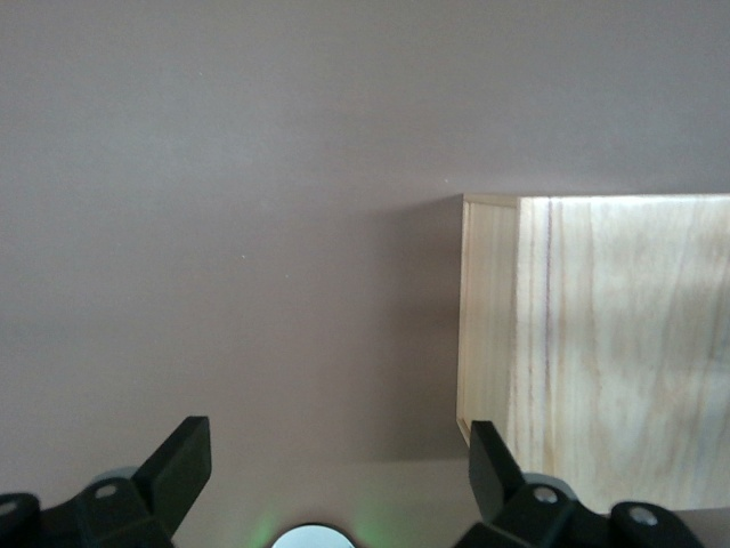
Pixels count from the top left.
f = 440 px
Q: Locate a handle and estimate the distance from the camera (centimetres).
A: I can't tell, because I don't see any handle.
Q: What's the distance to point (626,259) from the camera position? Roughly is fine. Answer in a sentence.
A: The camera is 42 cm from point (626,259).
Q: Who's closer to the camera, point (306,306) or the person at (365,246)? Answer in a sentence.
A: I'd need a view that shows the person, and this one doesn't.
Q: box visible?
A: yep
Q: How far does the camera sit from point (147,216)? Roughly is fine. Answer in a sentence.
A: Its depth is about 60 cm.
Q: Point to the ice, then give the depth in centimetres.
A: I'd need a view that shows the ice, and this one doesn't.
